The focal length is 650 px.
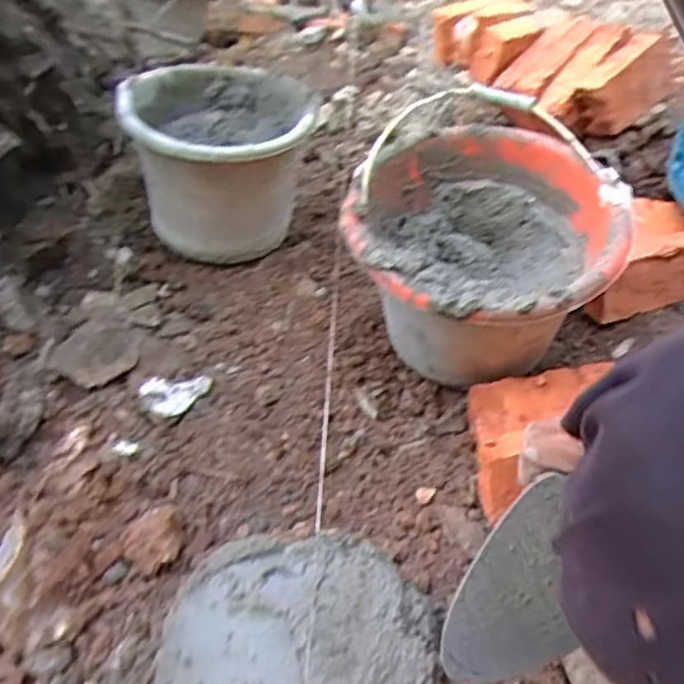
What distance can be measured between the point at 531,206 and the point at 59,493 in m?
0.585

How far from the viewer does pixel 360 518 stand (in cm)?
62.3

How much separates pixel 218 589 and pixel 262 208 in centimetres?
49.8

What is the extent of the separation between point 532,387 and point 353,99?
814 millimetres

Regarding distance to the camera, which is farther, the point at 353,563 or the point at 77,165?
the point at 77,165

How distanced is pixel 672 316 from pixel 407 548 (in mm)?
447

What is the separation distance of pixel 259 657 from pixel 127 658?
0.374 ft

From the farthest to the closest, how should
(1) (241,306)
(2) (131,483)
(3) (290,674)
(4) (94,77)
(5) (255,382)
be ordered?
(4) (94,77), (1) (241,306), (5) (255,382), (2) (131,483), (3) (290,674)

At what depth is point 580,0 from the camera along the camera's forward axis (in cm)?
185.2

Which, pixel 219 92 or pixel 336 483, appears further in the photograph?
pixel 219 92

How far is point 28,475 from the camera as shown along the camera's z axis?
670 millimetres

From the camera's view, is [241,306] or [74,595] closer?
[74,595]

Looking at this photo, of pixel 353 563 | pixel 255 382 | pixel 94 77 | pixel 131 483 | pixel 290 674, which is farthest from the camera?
pixel 94 77

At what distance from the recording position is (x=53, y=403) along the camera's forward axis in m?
0.707

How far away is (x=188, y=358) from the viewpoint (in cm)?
77.8

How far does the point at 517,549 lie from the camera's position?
0.381 m

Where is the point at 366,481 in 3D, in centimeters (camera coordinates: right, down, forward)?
(2.4, 13.9, 65.0)

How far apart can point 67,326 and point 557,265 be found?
22.72 inches

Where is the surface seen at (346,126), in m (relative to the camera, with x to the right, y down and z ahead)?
(0.008, -0.387, 1.177)

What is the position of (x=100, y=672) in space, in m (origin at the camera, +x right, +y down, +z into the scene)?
(-0.190, 0.260, 0.516)

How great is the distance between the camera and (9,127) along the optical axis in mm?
762

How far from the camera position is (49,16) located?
33.16 inches

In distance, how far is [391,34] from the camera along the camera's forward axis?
1.694 m
